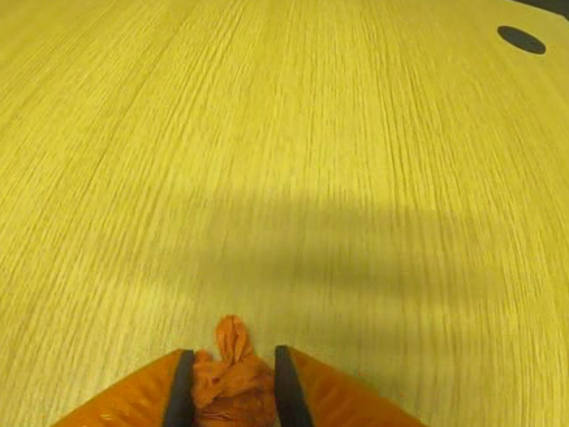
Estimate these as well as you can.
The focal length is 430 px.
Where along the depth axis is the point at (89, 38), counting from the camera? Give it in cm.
28.0 cm
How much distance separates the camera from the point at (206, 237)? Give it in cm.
18.4 cm
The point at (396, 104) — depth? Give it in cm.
25.5 cm
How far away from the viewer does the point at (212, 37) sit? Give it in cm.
28.7 cm
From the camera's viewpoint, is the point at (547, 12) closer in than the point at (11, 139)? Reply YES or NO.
NO
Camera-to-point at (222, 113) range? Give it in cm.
23.3 cm
